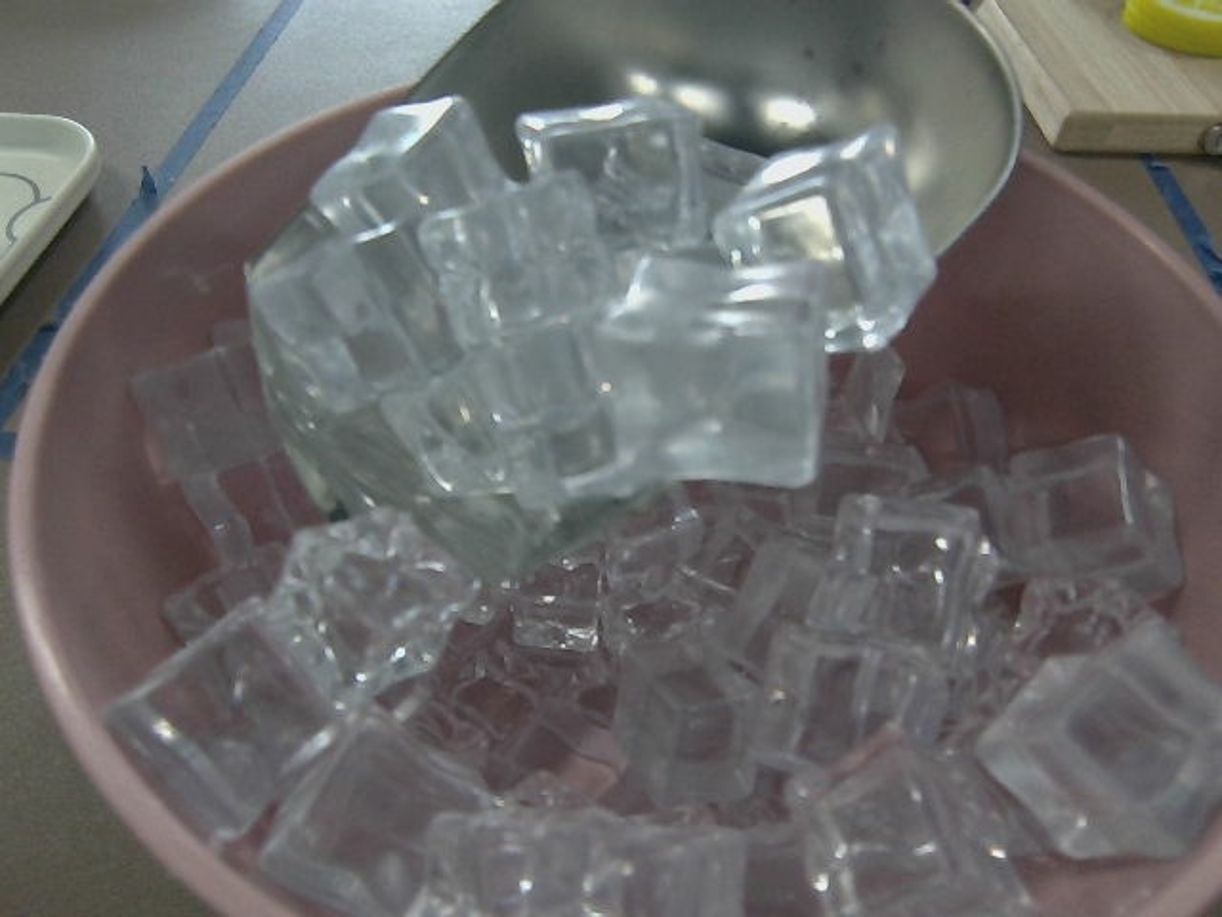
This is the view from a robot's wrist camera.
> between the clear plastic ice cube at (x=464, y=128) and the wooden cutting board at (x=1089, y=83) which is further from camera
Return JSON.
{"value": "wooden cutting board"}
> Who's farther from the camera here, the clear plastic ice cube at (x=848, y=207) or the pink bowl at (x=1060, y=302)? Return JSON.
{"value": "pink bowl"}
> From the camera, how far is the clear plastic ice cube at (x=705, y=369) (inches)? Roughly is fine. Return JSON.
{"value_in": 4}
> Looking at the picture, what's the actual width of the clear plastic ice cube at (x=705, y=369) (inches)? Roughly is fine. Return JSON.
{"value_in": 1}
